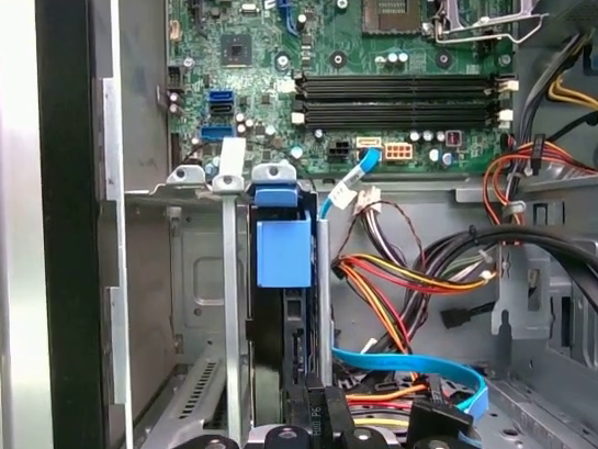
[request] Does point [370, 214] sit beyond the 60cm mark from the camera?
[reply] No.
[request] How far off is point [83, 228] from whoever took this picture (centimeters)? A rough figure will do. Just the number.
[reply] 15
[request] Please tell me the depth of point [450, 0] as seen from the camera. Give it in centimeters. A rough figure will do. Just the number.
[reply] 31
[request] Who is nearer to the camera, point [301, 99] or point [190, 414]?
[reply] point [190, 414]
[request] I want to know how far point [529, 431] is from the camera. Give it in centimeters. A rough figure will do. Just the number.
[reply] 23
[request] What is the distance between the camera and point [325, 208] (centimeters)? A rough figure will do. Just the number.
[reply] 26
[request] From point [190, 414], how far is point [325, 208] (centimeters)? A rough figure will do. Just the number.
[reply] 14
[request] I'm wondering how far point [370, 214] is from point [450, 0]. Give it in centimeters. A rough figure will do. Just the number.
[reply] 16
